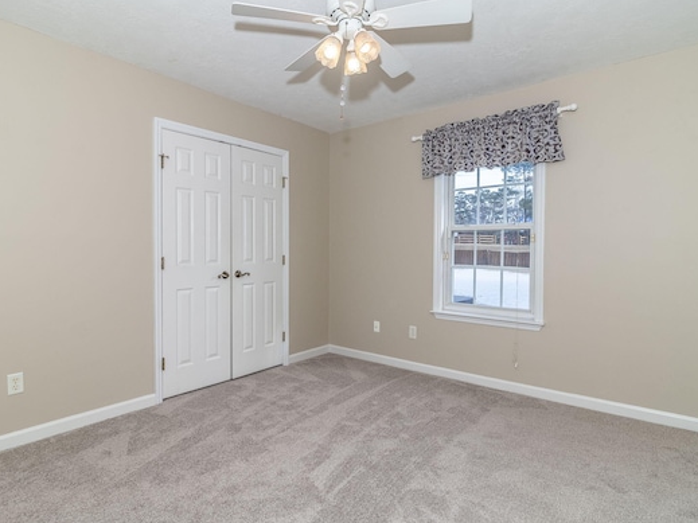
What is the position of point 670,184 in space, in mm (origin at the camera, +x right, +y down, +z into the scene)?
(2171, -519, 2881)

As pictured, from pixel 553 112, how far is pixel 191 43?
2673mm

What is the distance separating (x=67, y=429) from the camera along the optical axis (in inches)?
103

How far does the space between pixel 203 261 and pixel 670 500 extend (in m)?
3.33

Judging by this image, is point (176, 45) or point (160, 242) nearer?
point (176, 45)

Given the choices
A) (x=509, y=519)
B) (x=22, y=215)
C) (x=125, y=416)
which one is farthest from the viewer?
(x=125, y=416)

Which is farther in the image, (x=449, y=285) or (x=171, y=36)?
(x=449, y=285)

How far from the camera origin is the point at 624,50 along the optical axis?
9.34 ft

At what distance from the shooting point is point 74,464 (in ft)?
7.22

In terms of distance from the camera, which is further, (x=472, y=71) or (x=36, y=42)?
(x=472, y=71)

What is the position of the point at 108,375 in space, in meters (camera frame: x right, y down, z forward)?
(-1.72, 0.82, 2.84)

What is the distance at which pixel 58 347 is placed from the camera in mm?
2585

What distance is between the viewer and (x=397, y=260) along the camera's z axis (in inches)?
166

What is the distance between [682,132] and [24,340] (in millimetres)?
4466

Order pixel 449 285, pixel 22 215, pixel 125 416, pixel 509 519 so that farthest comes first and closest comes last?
1. pixel 449 285
2. pixel 125 416
3. pixel 22 215
4. pixel 509 519

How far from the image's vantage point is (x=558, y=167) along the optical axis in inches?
130

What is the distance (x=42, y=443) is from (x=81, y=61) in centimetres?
248

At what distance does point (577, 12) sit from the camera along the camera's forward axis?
2374 millimetres

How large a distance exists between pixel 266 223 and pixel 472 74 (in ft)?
7.25

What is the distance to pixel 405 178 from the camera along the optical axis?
4.12m

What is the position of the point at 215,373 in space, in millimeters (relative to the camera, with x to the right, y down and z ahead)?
(-1181, 986, 3549)

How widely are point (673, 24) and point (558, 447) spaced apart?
8.60ft

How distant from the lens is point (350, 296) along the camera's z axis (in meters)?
4.58
